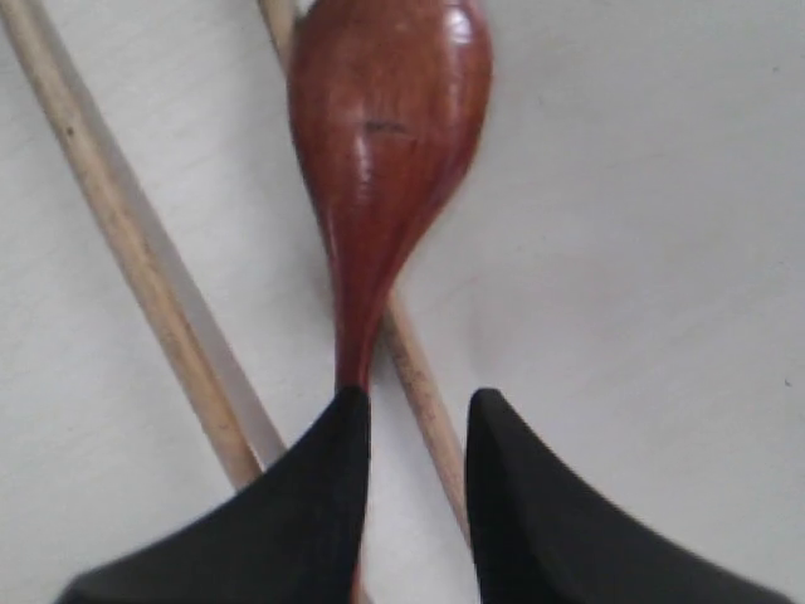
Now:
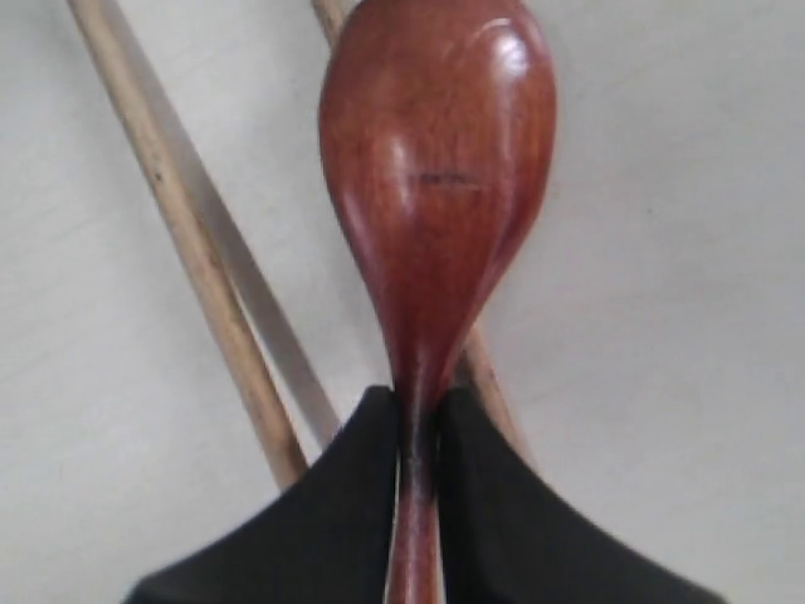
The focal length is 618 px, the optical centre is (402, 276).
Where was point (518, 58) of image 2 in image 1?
moved
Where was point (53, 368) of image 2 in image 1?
out of view
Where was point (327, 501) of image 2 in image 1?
on the gripper
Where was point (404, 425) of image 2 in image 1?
on the gripper
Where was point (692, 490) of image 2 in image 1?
[617, 360]
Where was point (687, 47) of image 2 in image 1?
out of view
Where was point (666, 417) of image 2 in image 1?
[586, 293]
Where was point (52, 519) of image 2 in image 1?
out of view
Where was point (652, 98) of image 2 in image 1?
out of view
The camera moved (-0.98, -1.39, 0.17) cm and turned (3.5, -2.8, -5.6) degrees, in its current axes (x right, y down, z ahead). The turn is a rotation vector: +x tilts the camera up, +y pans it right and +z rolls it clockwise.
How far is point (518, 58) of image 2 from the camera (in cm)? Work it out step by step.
Match in image 1: it moved, so can't triangulate
Depth by eye ≈ 10.7 cm
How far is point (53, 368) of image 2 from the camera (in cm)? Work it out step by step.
Match in image 1: out of view, so can't triangulate
Depth by eye ≈ 14.6 cm
